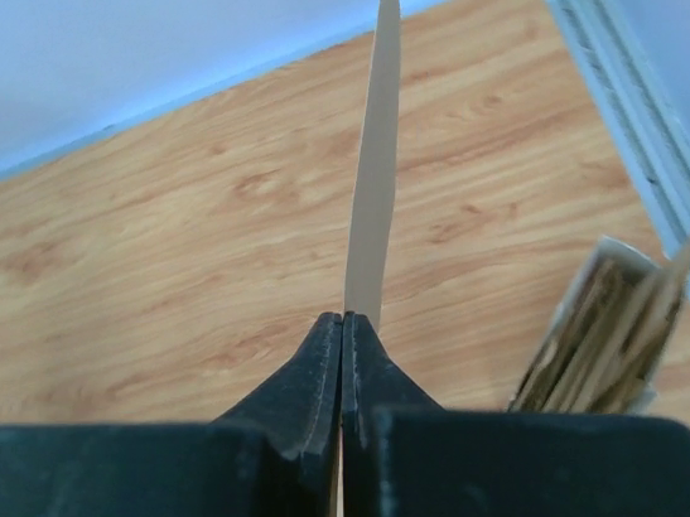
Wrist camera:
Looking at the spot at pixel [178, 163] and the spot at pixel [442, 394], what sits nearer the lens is the spot at pixel [442, 394].
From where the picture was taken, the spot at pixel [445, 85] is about 22.7 inches away.
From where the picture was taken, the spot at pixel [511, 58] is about 22.2 inches away.
